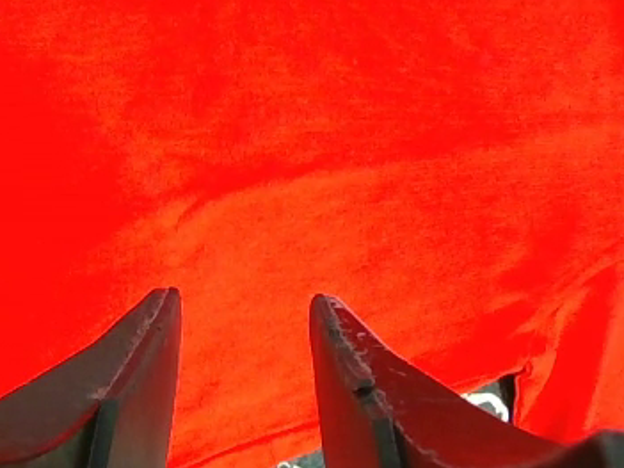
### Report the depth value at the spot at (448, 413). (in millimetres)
86 millimetres

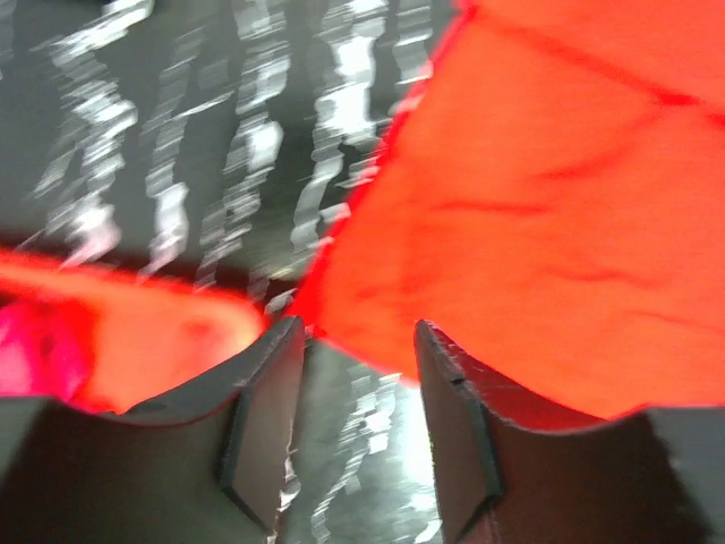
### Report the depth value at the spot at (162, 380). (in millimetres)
292 millimetres

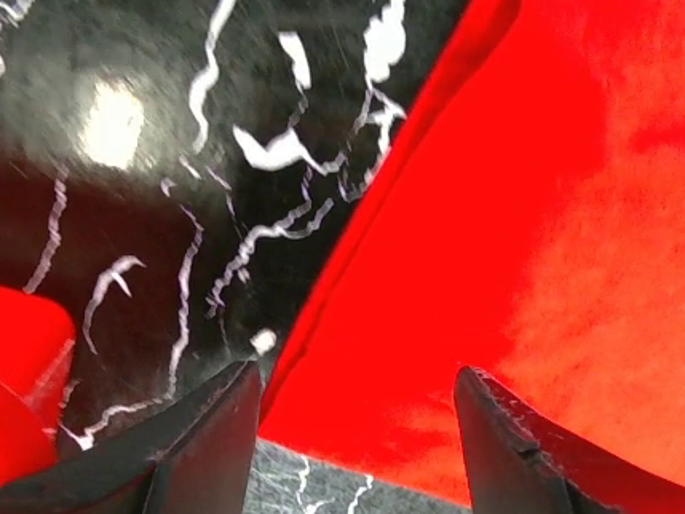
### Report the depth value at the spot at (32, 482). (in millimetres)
77 millimetres

